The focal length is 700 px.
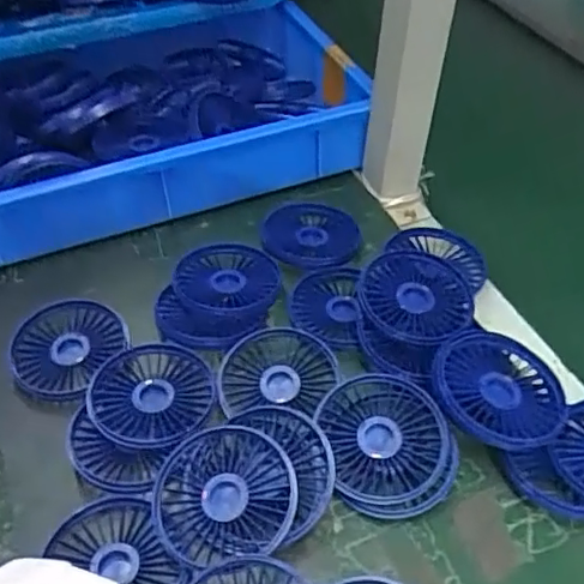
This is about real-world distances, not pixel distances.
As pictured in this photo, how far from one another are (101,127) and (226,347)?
25.8 cm

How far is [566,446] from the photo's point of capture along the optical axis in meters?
0.454

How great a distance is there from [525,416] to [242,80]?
0.481 m

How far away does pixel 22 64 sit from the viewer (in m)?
0.738

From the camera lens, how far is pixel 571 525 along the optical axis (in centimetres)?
44.0

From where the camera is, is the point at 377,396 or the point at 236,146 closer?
the point at 377,396

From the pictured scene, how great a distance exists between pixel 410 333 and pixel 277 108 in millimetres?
298

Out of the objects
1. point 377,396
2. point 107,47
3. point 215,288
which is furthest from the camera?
point 107,47

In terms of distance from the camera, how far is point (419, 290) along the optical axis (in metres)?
0.535

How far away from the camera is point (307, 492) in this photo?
1.438 feet

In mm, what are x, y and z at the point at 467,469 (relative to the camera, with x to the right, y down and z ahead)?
(118, 119, 470)

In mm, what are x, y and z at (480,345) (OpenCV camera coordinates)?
(133, 38, 493)

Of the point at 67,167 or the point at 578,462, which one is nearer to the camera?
the point at 578,462

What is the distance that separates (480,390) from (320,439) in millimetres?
114

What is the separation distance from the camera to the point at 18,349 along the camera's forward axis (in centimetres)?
53.5

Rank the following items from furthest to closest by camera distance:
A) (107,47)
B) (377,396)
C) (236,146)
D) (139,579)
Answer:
(107,47) → (236,146) → (377,396) → (139,579)

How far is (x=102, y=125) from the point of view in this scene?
0.639 metres

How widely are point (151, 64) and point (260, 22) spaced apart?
0.435 feet

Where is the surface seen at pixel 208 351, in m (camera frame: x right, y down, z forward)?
(-0.063, 0.045, 0.522)

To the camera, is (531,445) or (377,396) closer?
(531,445)

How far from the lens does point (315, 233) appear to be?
0.618 m

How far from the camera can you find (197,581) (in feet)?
1.314

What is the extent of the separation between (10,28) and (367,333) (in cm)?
53.5
